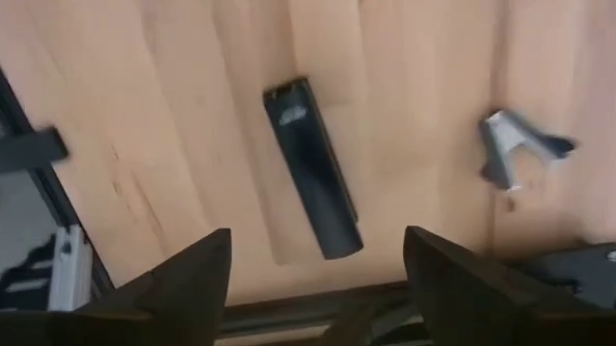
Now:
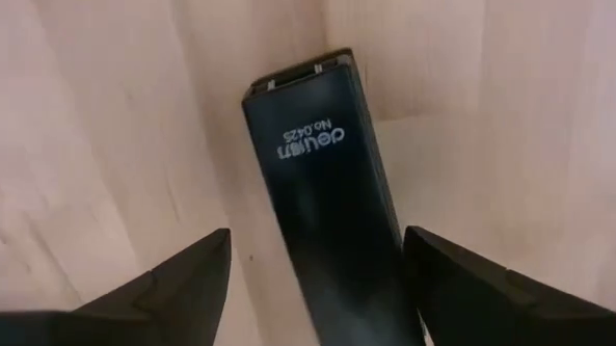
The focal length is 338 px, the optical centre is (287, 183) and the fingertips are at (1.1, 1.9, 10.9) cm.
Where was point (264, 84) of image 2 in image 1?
[271, 95]
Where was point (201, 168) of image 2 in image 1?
[234, 132]
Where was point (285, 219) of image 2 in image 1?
[286, 152]
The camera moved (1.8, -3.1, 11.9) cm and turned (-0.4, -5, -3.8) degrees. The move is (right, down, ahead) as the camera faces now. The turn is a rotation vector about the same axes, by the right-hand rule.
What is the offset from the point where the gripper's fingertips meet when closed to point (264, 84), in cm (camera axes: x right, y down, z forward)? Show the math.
Same point in image 1: (271, 95)
Lens distortion: too large to triangulate
Estimated depth ≈ 9.4 cm
Right of the camera = (x − centre x) × depth ÷ focal length = (264 − 287) × 9.4 ÷ 338 = -0.6 cm
Down from the camera = (y − centre y) × depth ÷ focal length = (84 − 183) × 9.4 ÷ 338 = -2.8 cm
Offset = (right, down, depth) − fingertips = (-0.6, -2.8, 9.4) − (1.1, 1.9, 10.9) = (-1.7, -4.7, -1.5) cm
If I closed now, would that point be between the fingertips? no
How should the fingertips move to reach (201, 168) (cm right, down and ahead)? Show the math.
Same point in image 1: (234, 132)
Lens distortion: small
Without the rotation = (234, 132) rotated by (0.4, 5, 3.8) degrees = (267, 128)
Parallax in x = 267 − 201 = 66 px
Pixels from centre = 267 − 287 = -20 px
Depth = (focal length × move right − pixels from centre × move ahead) ÷ parallax = (338 × 1.8 − (-20) × 11.9) ÷ 66 = (608.4 − (-238)) ÷ 66 = 846.4 ÷ 66 = 12.8 cm
Right of the camera = (x − centre x) × depth ÷ focal length = (201 − 287) × 12.8 ÷ 338 = -3.3 cm
Down from the camera = (y − centre y) × depth ÷ focal length = (168 − 183) × 12.8 ÷ 338 = -0.6 cm
Offset = (right, down, depth) − fingertips = (-3.3, -0.6, 12.8) − (1.1, 1.9, 10.9) = (-4.4, -2.5, 1.9) cm
If I closed now, would that point be between the fingertips? no
